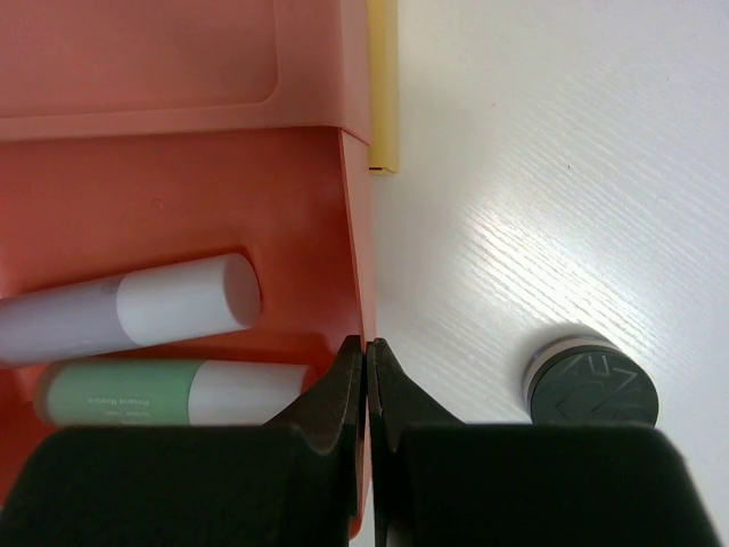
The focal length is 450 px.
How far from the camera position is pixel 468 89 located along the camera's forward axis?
0.751 feet

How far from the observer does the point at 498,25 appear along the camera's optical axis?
8.71 inches

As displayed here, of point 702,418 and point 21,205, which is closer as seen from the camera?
point 21,205

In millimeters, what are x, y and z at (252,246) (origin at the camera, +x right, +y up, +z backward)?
(-48, 13, -179)

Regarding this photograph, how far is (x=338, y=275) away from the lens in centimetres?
17.8

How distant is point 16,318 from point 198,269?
7.9 cm

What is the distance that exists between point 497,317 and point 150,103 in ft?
0.646

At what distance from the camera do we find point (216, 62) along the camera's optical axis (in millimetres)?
106

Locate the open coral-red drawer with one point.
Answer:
[354,228]

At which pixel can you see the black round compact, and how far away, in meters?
(591, 382), 0.224 meters

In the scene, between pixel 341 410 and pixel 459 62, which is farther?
pixel 459 62

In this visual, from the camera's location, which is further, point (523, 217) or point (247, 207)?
point (523, 217)

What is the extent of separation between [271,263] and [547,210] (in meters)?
0.146

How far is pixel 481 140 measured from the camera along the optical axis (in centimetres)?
23.3

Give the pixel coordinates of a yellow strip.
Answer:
[384, 80]

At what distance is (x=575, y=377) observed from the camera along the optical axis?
0.736ft

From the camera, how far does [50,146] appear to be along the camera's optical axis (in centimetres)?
17.9

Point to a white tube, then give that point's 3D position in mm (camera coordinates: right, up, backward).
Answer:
(138, 309), at (-87, -11, -165)

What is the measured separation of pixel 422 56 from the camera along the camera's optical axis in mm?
229

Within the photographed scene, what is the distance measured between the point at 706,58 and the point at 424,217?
0.152m

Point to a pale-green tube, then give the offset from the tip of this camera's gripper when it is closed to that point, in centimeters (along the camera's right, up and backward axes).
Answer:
[172,393], offset (-7.5, -2.3, -2.5)

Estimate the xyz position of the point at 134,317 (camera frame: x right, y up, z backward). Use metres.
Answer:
(-0.089, -0.014, -0.166)
